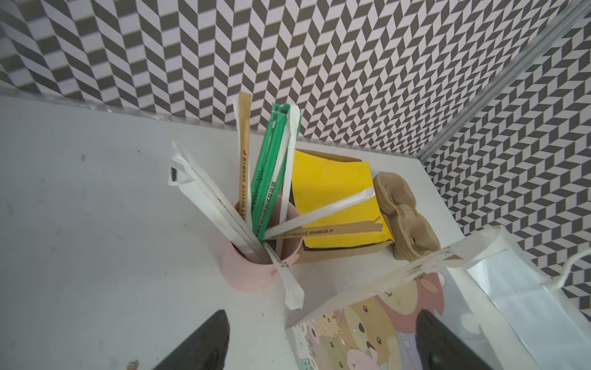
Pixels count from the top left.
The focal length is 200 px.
Q1. Determine how far the end effector tips are from the pink cup. Use a full sentence.
A1. The separation between the fingertips and the pink cup measures 20.3 centimetres.

